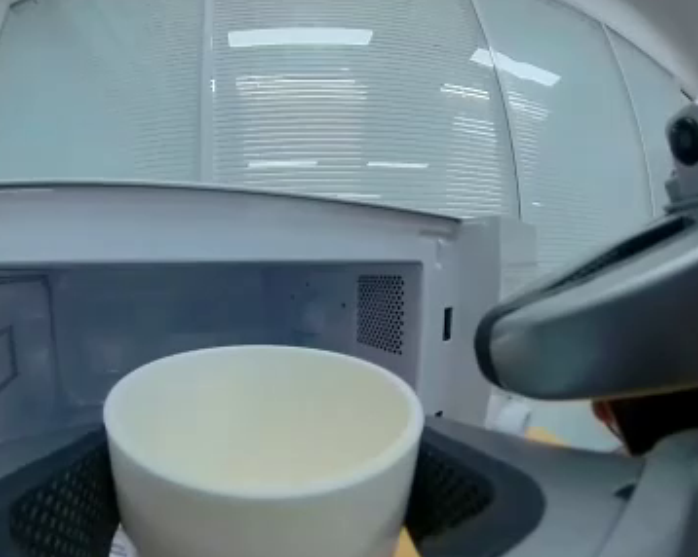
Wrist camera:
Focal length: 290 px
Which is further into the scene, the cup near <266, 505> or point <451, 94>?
point <451, 94>
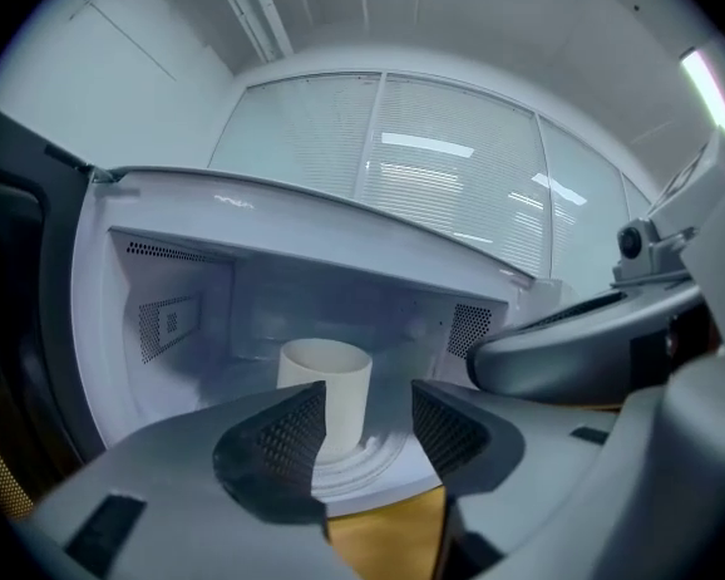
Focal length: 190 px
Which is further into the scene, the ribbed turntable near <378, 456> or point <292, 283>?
point <292, 283>
